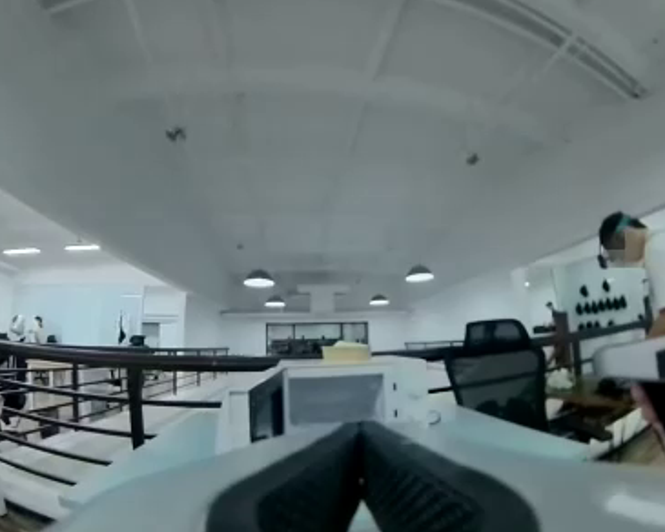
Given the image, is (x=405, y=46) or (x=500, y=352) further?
(x=405, y=46)

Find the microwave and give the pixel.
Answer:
(327, 392)

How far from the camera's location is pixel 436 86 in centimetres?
250.4

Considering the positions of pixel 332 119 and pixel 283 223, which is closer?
pixel 332 119

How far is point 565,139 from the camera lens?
268.9cm

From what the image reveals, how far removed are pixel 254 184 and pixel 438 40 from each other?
114.36 inches

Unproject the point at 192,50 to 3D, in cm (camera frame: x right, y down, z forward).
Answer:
(-129.5, -199.6, 206.8)

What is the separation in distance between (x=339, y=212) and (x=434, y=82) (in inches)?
97.77

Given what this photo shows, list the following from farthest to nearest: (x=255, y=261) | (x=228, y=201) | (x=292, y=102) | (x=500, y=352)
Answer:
(x=255, y=261) > (x=228, y=201) > (x=292, y=102) > (x=500, y=352)

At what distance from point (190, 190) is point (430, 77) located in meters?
3.460

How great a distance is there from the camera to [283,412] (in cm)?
65.6

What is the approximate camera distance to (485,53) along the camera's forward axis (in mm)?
2063

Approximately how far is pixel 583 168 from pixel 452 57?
2004 mm

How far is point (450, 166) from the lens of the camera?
362.6 cm

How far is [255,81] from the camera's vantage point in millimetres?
2480

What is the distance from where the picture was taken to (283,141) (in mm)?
3255

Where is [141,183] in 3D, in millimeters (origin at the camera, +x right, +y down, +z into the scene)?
(-2357, -1052, 3012)

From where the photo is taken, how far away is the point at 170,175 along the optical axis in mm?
3408
